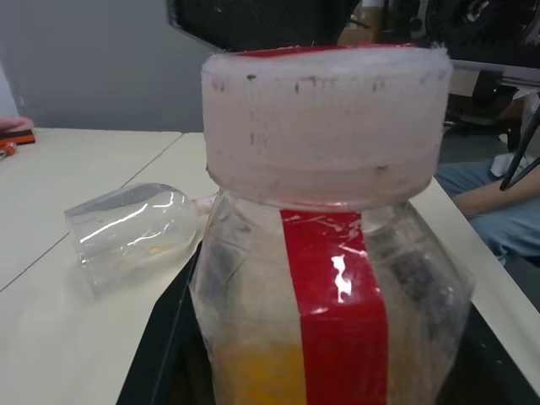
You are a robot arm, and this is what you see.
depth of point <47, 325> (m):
0.223
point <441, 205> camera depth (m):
0.377
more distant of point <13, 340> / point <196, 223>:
point <196, 223>
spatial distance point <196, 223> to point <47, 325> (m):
0.125
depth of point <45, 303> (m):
0.241
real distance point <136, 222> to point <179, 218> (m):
0.034
